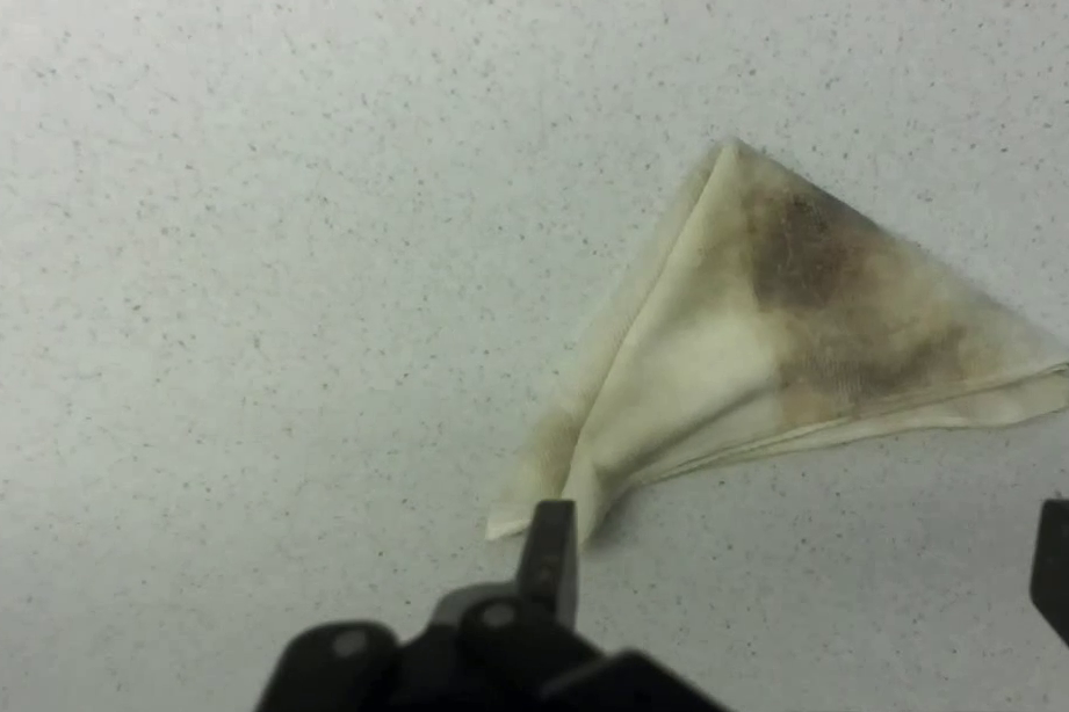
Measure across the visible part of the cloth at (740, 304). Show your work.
Physical span: about 13.5 cm
Opposite edges: (702, 163), (781, 453)
Span in pixels = sqrt((781 - 702)^2 + (453 - 163)^2) = 301 px
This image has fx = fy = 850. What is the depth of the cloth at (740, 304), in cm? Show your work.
Distance = focal length * physical span / span in pixels = 850 * 13.5 / 301 = 38.1 cm
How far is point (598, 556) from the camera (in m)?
0.42
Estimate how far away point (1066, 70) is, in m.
0.35
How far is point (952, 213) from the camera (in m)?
0.37
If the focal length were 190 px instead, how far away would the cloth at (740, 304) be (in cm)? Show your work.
Distance = focal length * physical span / span in pixels = 190 * 13.5 / 301 = 8.5 cm
